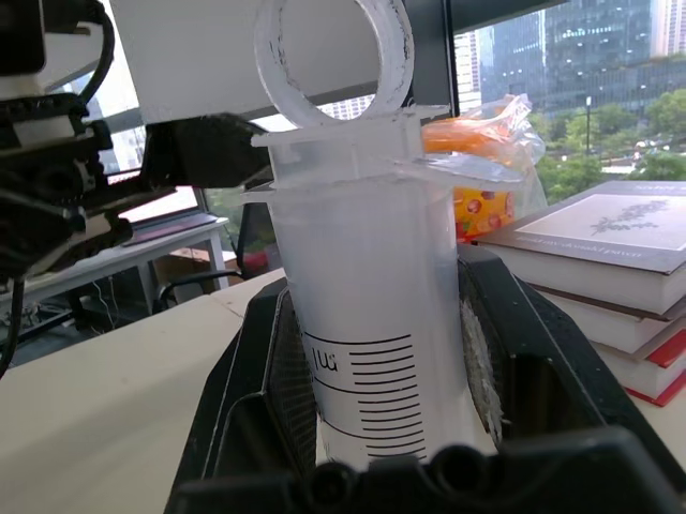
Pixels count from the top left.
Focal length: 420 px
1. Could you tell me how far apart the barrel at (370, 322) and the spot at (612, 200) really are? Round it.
0.48 meters
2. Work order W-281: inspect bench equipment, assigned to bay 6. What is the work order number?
W-281
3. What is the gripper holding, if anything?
A translucent plastic syringe
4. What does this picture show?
A black gripper holds a large translucent plastic syringe above a pale table, with a stack of books, an orange package and office windows behind it.
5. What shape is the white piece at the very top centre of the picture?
It is a round ring with an open middle.
